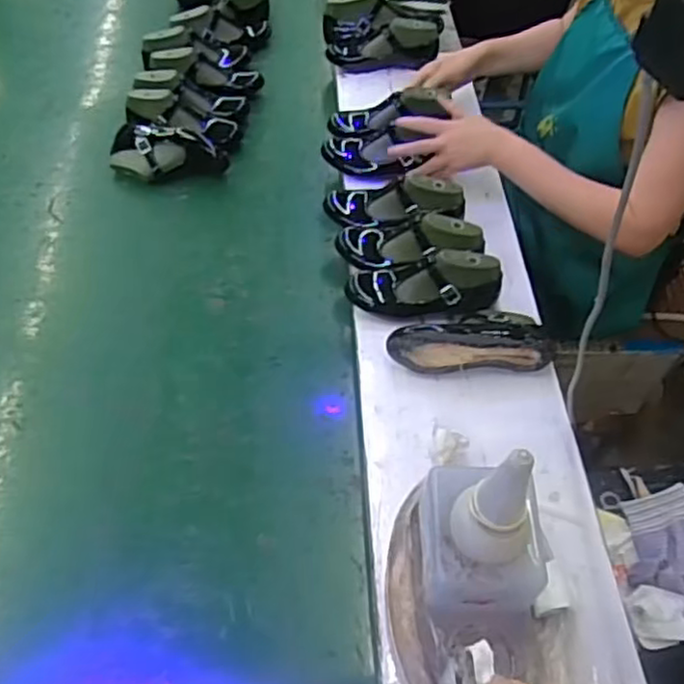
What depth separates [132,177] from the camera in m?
1.164

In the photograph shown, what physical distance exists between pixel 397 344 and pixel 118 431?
373 mm

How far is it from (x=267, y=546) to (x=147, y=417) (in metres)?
0.240

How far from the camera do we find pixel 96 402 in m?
0.912

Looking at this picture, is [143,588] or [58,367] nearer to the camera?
[143,588]

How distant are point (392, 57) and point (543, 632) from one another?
971 millimetres

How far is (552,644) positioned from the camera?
664mm

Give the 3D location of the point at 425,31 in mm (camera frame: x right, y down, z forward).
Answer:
(149, -554, 1223)

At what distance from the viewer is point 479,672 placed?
0.529 meters

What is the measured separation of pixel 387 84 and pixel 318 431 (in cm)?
71.9

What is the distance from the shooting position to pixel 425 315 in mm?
921

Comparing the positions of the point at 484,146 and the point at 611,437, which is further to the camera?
the point at 611,437

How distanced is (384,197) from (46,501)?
59.4 centimetres

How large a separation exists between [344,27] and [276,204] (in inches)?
16.27

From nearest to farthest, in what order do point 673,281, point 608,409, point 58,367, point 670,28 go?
point 670,28
point 58,367
point 673,281
point 608,409

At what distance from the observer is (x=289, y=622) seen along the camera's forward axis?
0.737 metres

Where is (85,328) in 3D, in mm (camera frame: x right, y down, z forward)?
(-367, -19, 986)

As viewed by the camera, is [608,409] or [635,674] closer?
[635,674]

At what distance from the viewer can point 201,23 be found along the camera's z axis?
4.369 feet

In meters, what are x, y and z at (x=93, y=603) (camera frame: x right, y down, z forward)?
(-0.268, 0.283, 0.748)

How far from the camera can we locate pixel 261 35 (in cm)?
138.9

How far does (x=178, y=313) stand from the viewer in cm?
99.7

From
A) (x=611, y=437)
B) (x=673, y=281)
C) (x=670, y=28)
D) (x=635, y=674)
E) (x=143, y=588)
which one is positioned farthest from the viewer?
(x=611, y=437)
